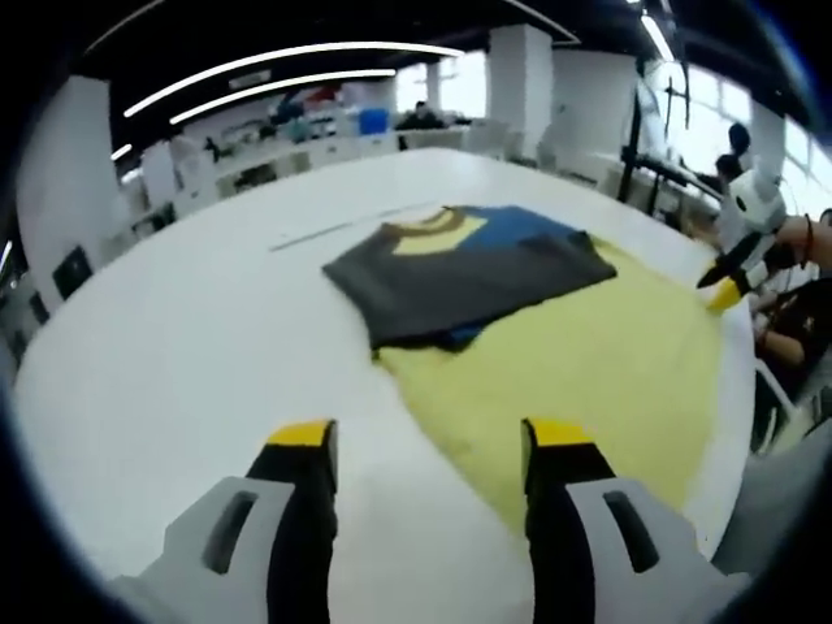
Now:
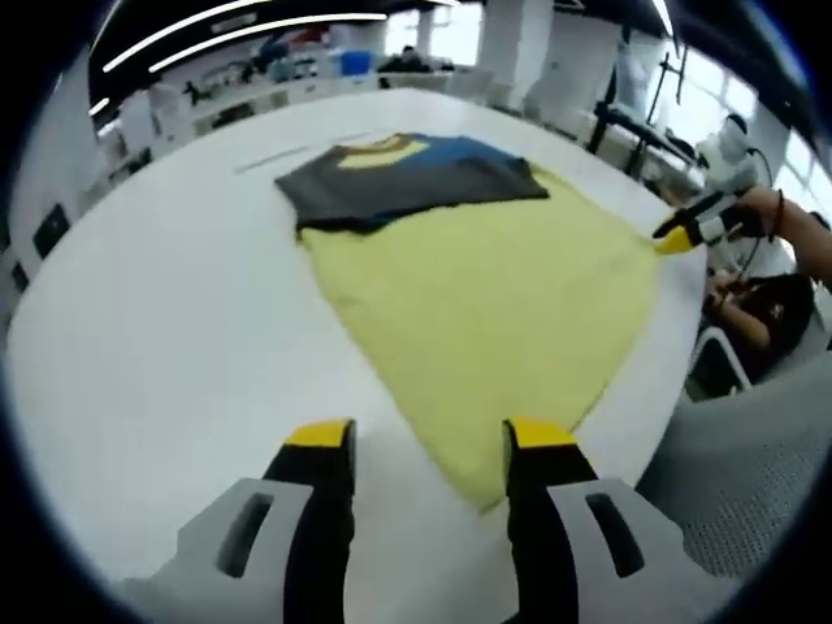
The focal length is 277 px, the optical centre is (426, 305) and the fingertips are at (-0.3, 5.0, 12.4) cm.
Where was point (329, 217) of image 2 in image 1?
[410, 333]
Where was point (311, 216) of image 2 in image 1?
[388, 331]
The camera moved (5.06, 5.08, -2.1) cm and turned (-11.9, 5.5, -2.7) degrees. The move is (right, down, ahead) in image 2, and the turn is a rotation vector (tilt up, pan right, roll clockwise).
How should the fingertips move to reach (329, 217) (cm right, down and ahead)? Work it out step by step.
Same point in image 1: (410, 333)
Lens distortion: too large to triangulate
Depth ~ 22.9 cm
Right of the camera ~ -8.6 cm
Down from the camera ~ -7.8 cm
From the fingertips = (right, down, depth) - fingertips = (-8.6, -7.8, 22.9) - (-0.3, 5.0, 12.4) = (-8.3, -12.8, 10.5) cm
Between the fingers? no
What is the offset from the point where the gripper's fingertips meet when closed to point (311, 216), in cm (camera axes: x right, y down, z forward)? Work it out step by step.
Same point in image 1: (388, 331)
Lens distortion: too large to triangulate
Depth ~ 23.0 cm
Right of the camera ~ -10.5 cm
Down from the camera ~ -8.2 cm
From the fingertips = (right, down, depth) - fingertips = (-10.5, -8.2, 23.0) - (-0.3, 5.0, 12.4) = (-10.2, -13.2, 10.6) cm
Between the fingers? no
